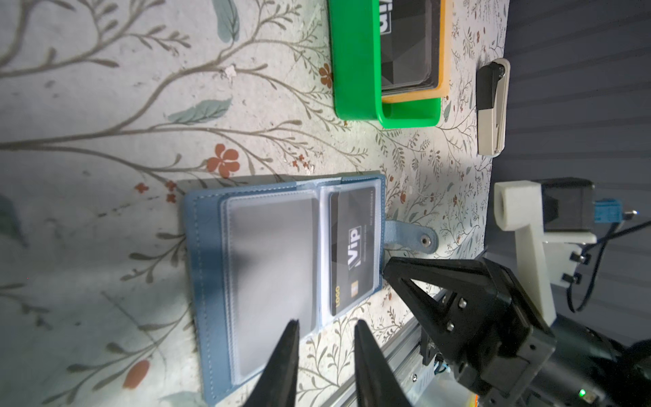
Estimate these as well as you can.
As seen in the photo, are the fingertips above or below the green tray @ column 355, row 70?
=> The fingertips appear below the green tray @ column 355, row 70 in the photo.
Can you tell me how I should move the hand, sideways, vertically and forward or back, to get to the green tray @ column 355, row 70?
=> 1.9 centimetres right, 9.3 centimetres up and 9.1 centimetres forward in the gripper frame.
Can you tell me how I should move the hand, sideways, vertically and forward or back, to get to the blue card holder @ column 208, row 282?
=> 5.3 centimetres left, 1.0 centimetres up and 1.9 centimetres forward in the gripper frame.
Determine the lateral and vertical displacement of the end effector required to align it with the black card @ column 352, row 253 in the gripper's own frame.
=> To line the gripper up with the black card @ column 352, row 253 in its own frame, it should move 2.2 centimetres right and 2.4 centimetres down.
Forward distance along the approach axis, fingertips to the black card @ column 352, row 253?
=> Around 8.0 centimetres forward.
